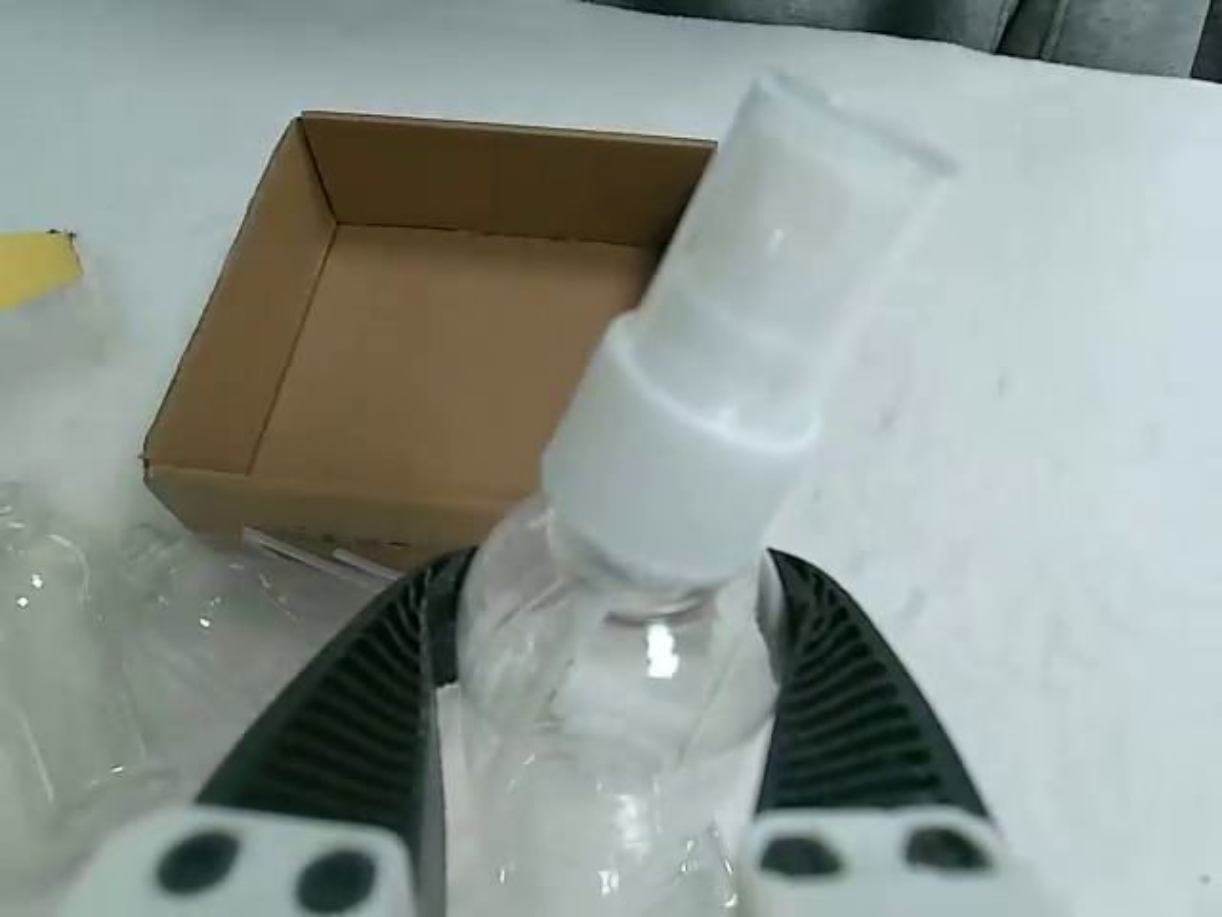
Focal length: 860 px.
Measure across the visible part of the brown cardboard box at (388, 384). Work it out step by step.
Real size ≈ 16.2 cm
Edge pixels: (319, 542), (503, 126)
Size in pixels = √((503 − 319)² + (542 − 126)²) = 455 px
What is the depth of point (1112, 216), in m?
0.37
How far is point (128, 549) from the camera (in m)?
0.28
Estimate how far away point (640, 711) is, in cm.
11.5
